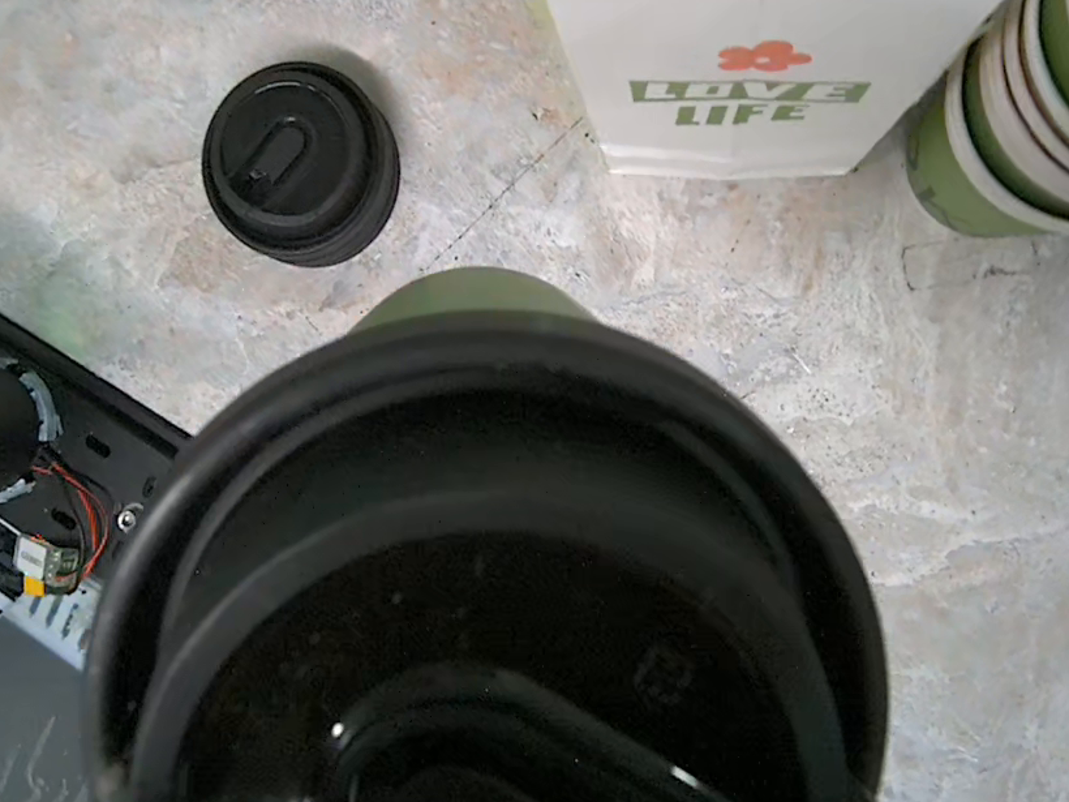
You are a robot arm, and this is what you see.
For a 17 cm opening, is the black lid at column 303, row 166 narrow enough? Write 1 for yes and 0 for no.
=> 1
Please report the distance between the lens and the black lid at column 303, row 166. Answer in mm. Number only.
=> 405
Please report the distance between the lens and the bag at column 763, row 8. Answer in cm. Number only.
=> 21.7
